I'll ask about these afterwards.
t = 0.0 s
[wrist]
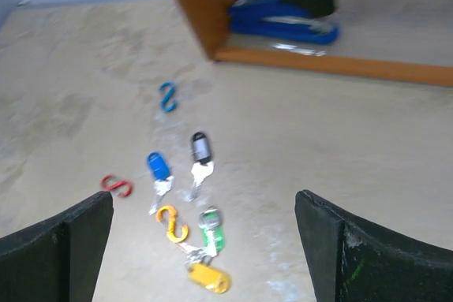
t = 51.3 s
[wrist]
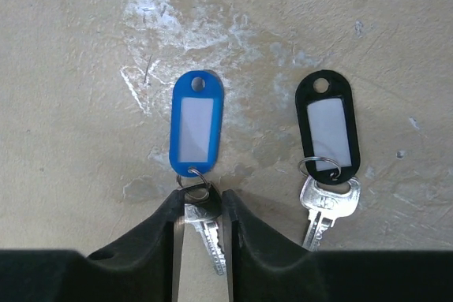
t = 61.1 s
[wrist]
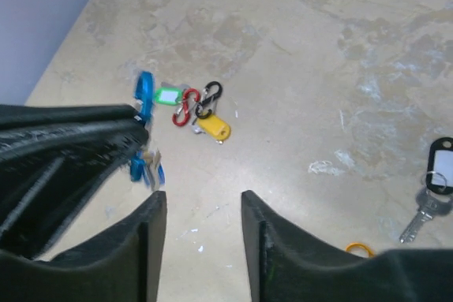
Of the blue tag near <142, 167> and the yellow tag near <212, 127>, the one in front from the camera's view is the blue tag.
